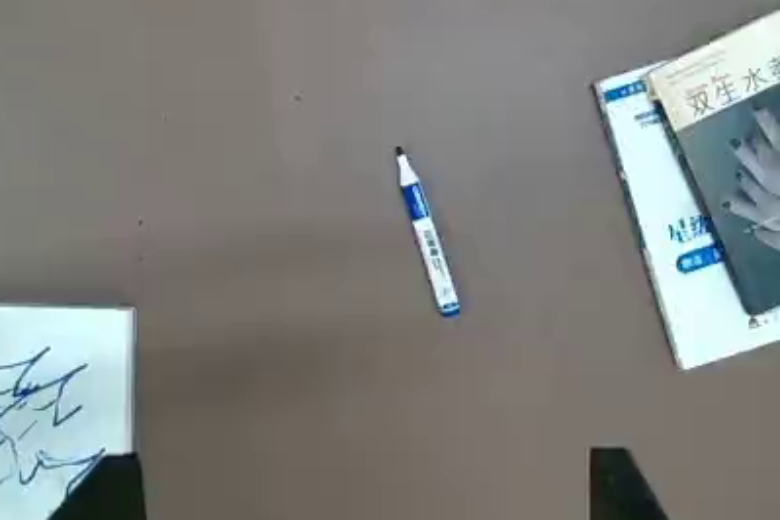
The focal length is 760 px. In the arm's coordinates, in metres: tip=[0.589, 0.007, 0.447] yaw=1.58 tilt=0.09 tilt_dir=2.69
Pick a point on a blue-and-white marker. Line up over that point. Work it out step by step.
Blue-and-white marker: at (409, 184)
Spot straight below the gripper: (384, 238)
Offset right in the image ≈ 0.019 m
Offset up in the image ≈ 0.042 m
Image right, in the arm's axes = (cos(yaw), sin(yaw)) = (cos(1.58), sin(1.58)) = (-0.009, 1.000)
Image up, in the arm's axes = (-sin(yaw), cos(yaw)) = (-1.000, -0.009)
Move = offset right × image right + offset up × image up = 0.019 × (-0.009, 1.000) + 0.042 × (-1.000, -0.009) = (-0.042, 0.019) m
Goal = tip + move = (0.589, 0.007) + (-0.042, 0.019) = (0.547, 0.026) m
Distance to move = √((-0.042)² + 0.019²) = 0.046 m
Lined up before moving (within 0.02 m)? 0.046 ≥ 0.02, so no
